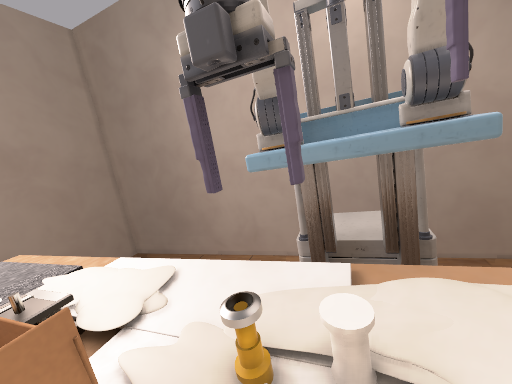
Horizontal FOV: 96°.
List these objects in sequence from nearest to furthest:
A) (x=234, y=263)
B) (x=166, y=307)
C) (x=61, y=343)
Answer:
(x=61, y=343), (x=166, y=307), (x=234, y=263)

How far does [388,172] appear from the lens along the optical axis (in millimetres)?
725

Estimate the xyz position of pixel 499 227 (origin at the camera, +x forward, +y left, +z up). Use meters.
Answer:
(1.563, -1.653, -0.241)

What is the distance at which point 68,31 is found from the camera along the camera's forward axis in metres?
2.474

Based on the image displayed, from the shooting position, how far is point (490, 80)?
1.408 m

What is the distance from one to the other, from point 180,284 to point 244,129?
1720 mm

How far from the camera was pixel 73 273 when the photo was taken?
2.175 ft

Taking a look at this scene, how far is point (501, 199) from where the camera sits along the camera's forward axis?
59.98 inches

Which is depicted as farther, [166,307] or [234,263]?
[234,263]

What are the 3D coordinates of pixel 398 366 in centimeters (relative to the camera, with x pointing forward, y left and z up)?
(25.1, -15.6, -19.1)

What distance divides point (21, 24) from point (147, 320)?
3135 mm

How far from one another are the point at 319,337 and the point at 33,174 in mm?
2781

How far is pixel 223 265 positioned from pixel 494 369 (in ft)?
1.527

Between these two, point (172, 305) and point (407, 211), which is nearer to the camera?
point (172, 305)

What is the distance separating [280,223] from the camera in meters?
2.147

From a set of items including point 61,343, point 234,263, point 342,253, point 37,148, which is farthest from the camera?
point 37,148

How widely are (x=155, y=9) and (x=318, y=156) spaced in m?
2.437

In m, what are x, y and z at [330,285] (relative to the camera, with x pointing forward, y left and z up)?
(0.419, -0.136, -0.170)

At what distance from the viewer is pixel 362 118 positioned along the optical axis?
0.667 m

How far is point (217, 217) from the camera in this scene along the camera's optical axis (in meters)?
2.391

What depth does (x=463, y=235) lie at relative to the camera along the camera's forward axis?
1.648 meters

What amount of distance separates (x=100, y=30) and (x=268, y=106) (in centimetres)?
279.2
